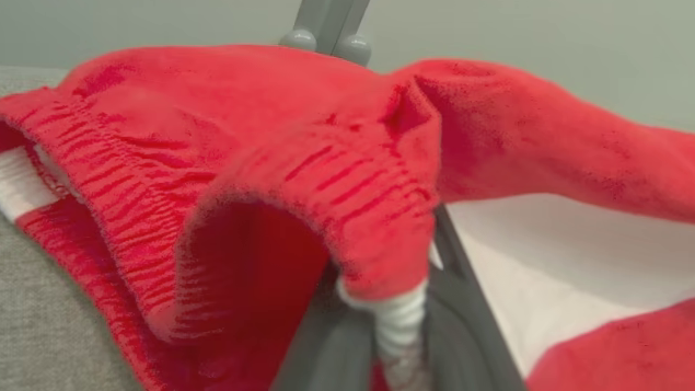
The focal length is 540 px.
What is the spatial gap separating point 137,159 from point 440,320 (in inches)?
3.81

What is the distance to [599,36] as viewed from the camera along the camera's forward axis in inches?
26.23

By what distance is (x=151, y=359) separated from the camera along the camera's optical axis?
0.128m

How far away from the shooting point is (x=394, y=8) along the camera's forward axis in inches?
21.95

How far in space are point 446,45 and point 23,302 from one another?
1.811ft

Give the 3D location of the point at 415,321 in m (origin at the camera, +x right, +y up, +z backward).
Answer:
(0.009, -0.017, -0.072)

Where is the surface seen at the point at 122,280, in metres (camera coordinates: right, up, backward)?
(-0.058, -0.022, -0.141)

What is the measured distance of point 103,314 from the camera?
5.40 inches

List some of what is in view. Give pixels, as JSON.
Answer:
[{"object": "garment", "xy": [659, 256]}]

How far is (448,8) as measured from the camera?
1.886ft

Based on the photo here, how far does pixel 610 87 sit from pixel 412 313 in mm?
789

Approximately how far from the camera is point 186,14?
48.5cm

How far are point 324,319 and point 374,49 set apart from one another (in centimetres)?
55.0

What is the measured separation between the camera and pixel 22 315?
13.6cm

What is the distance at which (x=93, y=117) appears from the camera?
0.464ft
